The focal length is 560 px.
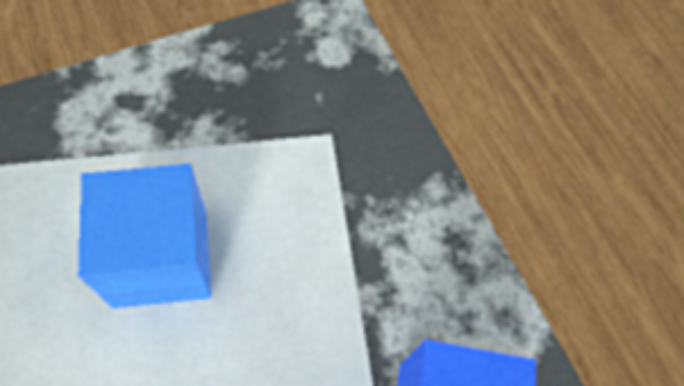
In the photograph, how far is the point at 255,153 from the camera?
31.2 cm

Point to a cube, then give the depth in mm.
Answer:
[144, 237], 231 mm

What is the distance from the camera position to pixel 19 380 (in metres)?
0.24

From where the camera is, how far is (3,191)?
0.29 metres

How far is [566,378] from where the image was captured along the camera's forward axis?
0.885 ft

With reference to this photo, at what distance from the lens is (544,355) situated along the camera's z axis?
0.27 m

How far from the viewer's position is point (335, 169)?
312 millimetres
